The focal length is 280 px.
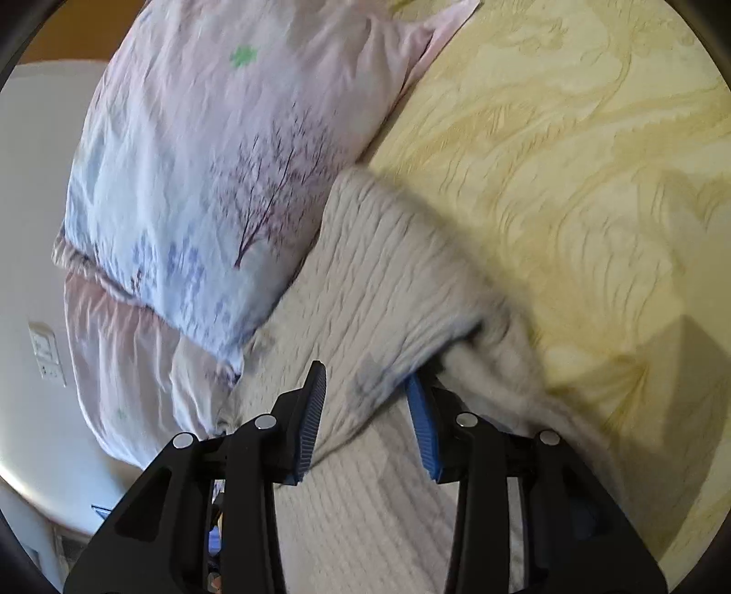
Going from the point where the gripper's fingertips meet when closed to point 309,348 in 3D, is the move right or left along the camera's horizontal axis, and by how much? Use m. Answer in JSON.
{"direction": "left", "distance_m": 0.041}

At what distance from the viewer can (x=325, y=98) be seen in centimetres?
16.8

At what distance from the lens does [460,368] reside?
10.2 centimetres

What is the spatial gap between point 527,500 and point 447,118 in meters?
0.196

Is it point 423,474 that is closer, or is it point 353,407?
point 423,474

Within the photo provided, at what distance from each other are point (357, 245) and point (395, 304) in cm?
5.1

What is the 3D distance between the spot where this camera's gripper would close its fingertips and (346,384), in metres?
0.027

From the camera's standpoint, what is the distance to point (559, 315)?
3.27 inches

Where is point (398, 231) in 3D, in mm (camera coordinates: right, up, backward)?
(17, 34, -141)

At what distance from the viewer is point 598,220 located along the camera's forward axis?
7.2 cm

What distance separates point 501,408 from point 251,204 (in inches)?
8.38

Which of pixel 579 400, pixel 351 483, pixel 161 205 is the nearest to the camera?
pixel 579 400

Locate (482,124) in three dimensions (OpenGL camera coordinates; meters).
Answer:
(0.065, 0.096, -0.125)

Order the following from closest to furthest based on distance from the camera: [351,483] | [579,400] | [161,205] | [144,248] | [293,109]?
1. [579,400]
2. [351,483]
3. [293,109]
4. [161,205]
5. [144,248]

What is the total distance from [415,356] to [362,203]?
102 mm

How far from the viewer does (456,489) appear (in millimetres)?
91

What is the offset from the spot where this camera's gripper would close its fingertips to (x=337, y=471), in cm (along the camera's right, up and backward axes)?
(-1.8, -7.4, -2.5)

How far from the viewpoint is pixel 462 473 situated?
0.065 meters

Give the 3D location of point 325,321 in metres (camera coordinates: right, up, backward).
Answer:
(-0.026, -0.016, -0.184)

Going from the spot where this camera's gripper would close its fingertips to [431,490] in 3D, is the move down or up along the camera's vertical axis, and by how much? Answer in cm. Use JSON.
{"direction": "down", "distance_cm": 4.8}

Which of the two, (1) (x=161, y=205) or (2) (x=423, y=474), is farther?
(1) (x=161, y=205)

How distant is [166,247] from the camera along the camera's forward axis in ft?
0.697

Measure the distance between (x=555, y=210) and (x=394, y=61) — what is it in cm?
18.4

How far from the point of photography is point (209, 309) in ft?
0.834

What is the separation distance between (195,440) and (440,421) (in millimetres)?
76

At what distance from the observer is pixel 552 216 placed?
0.293ft

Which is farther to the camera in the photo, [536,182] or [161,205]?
[161,205]
